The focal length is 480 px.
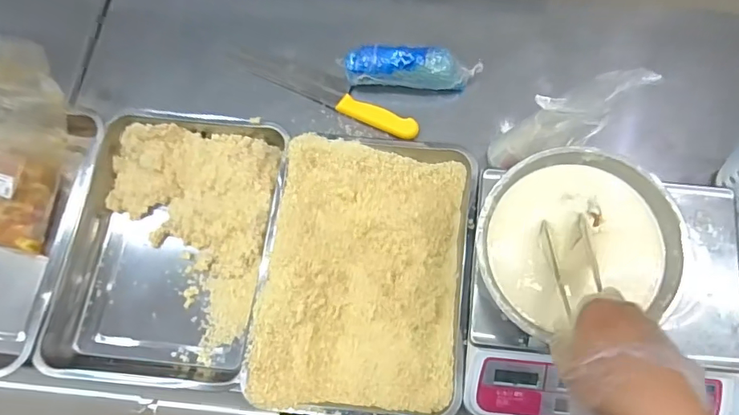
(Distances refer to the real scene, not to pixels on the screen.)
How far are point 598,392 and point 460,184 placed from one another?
407 millimetres

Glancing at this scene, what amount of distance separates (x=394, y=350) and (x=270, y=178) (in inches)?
12.25

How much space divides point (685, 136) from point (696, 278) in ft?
0.917

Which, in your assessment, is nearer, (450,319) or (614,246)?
(614,246)

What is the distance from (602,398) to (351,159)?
48.1 centimetres

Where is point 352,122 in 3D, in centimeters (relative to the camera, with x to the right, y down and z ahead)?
(-2.3, -13.6, 79.5)

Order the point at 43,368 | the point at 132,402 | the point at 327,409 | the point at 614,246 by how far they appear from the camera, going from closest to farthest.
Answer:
the point at 614,246 → the point at 327,409 → the point at 43,368 → the point at 132,402

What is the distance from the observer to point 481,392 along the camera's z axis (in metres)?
0.587

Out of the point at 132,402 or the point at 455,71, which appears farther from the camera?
the point at 132,402

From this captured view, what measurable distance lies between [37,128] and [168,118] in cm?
17.0

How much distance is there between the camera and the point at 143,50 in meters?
0.841

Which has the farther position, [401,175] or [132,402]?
[132,402]

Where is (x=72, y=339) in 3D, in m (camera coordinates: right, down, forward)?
(-0.400, 0.182, 0.717)

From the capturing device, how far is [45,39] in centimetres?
89.6

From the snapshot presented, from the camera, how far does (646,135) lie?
0.742 meters

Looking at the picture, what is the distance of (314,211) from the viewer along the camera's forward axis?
71.8 cm

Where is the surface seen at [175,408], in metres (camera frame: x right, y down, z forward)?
(-0.573, 0.607, 1.522)

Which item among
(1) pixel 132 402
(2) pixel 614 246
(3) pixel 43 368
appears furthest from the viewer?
(1) pixel 132 402

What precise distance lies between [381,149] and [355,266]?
0.178 metres

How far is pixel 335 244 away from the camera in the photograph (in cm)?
69.4

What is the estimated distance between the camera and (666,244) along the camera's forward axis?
514 millimetres

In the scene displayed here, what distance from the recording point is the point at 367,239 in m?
0.708

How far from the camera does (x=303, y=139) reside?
734mm
